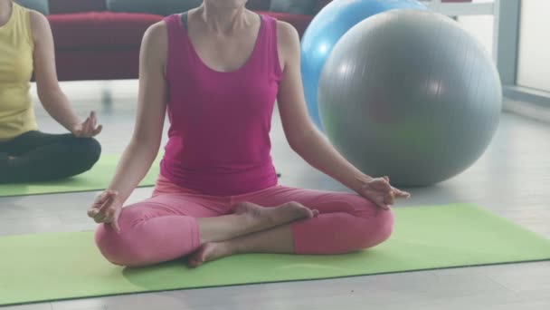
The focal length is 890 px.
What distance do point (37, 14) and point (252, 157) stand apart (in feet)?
4.26

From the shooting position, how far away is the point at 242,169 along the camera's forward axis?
2381mm

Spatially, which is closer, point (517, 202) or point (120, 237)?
point (120, 237)

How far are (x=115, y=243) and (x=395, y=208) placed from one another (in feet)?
3.64

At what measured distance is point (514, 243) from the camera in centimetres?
247

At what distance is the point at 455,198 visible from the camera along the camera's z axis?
3086mm

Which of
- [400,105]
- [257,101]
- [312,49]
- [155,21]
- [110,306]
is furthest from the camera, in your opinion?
[155,21]

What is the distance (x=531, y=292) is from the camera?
6.77 ft

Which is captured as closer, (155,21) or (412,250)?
(412,250)

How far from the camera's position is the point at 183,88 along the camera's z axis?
2.28m

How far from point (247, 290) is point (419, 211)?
3.14 feet

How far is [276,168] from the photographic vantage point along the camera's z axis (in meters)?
3.60

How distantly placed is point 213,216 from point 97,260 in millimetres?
324

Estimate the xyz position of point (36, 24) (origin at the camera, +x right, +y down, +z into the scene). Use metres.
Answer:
(-0.87, -0.48, 3.24)

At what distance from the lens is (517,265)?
228cm

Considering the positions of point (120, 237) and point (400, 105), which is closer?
point (120, 237)

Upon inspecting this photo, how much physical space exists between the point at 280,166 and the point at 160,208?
144 centimetres

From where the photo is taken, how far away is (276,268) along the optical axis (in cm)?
223

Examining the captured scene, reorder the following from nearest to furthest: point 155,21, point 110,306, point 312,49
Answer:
1. point 110,306
2. point 312,49
3. point 155,21

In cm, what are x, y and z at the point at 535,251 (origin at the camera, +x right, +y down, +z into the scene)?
(70, 26, 238)

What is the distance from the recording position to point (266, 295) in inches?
80.3

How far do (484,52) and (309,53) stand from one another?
1062 mm

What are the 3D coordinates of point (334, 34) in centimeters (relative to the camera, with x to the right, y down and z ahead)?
(26, -53, 395)
